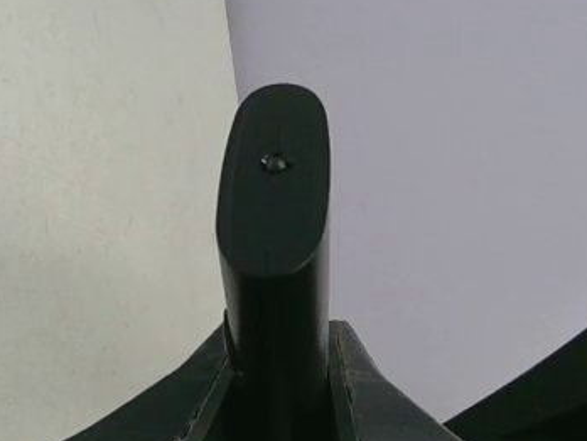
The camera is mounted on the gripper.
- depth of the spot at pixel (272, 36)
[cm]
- 96.5 centimeters
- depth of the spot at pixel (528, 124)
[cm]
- 86.5 centimeters
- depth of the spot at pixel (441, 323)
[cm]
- 84.1 centimeters
